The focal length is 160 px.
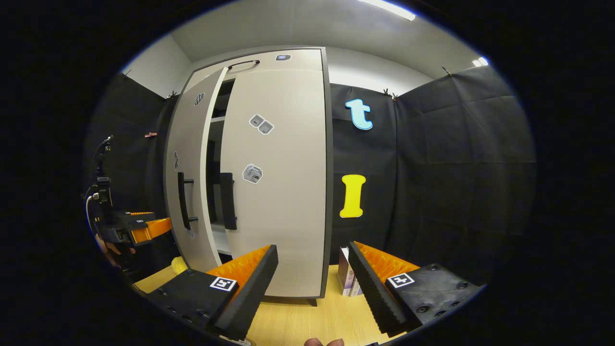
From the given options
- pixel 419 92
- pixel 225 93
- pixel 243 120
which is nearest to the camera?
pixel 243 120

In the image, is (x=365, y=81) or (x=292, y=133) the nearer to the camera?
(x=292, y=133)

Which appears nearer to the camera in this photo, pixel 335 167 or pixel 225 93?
pixel 225 93

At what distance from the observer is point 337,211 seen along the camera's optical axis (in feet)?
3.305

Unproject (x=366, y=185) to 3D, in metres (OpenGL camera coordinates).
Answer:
(0.412, -0.072, -1.035)

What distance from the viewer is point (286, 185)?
1.103 ft

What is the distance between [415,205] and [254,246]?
101.7cm

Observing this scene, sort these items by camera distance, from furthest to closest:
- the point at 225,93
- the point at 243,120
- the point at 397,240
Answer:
the point at 397,240 → the point at 225,93 → the point at 243,120

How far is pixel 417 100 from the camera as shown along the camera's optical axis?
783 mm

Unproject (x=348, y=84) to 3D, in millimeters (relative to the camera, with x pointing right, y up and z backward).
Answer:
(327, 867, -1037)

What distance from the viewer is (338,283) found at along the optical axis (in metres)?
0.587

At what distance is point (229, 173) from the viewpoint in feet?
0.956

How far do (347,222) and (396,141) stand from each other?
2.649 feet

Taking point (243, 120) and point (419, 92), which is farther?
point (419, 92)

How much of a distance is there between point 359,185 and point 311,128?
30.97 inches

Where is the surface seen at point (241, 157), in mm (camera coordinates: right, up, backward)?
(-151, 48, -319)

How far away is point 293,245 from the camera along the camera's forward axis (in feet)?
1.130

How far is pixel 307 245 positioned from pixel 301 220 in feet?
0.263

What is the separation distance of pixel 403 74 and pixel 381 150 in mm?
1458

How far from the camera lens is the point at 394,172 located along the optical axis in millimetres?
1072

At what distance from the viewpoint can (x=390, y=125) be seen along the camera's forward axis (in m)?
1.051

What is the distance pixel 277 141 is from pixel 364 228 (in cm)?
102.9

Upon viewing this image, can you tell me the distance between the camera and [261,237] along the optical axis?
1.089ft
